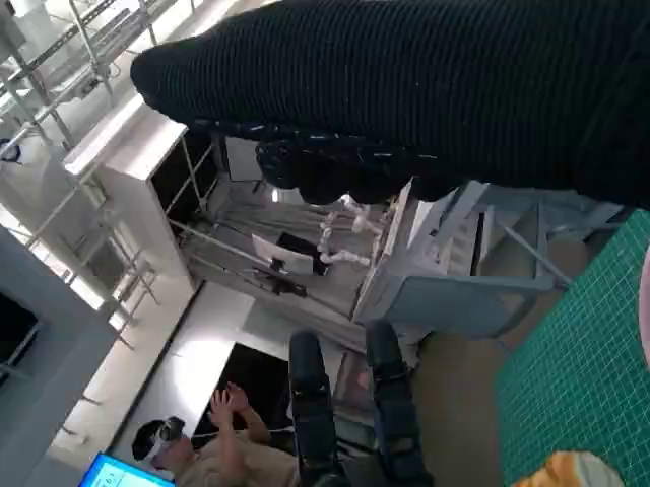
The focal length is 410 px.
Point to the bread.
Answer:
(569, 471)

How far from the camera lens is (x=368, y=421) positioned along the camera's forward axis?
386.7 cm

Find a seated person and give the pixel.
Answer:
(225, 465)
